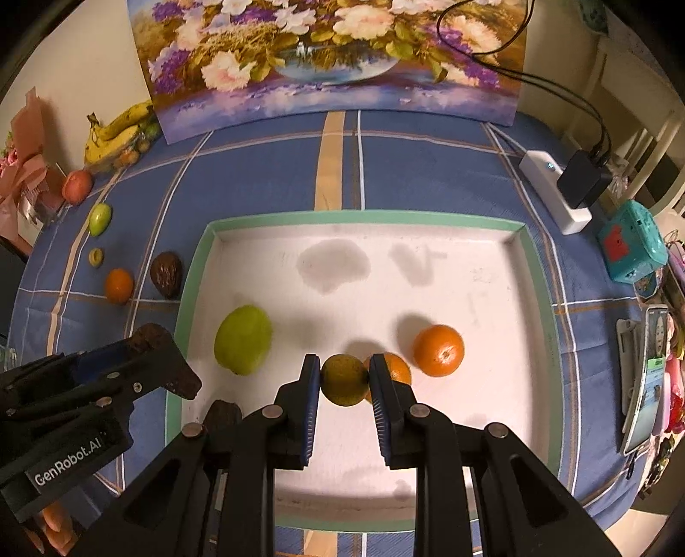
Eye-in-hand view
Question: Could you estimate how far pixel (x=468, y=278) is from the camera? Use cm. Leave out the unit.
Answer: 20.0

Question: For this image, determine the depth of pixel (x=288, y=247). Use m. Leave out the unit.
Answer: 0.221

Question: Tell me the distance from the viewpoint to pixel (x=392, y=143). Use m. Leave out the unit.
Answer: 0.268

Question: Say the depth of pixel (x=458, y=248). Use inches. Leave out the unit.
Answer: 8.3

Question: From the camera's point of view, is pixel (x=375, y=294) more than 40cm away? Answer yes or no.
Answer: no

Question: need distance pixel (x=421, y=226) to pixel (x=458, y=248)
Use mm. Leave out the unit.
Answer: 40

